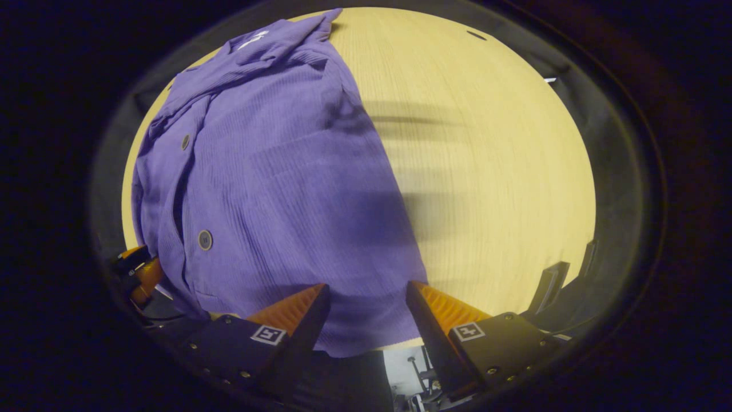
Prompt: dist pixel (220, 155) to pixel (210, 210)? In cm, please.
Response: 5.3 cm

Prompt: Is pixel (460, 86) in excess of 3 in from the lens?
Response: yep

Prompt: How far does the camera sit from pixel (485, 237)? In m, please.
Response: 0.134 m

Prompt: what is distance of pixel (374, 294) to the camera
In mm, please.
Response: 126 mm

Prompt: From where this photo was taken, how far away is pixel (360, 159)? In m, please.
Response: 0.123 m

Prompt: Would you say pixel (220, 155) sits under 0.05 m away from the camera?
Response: nope

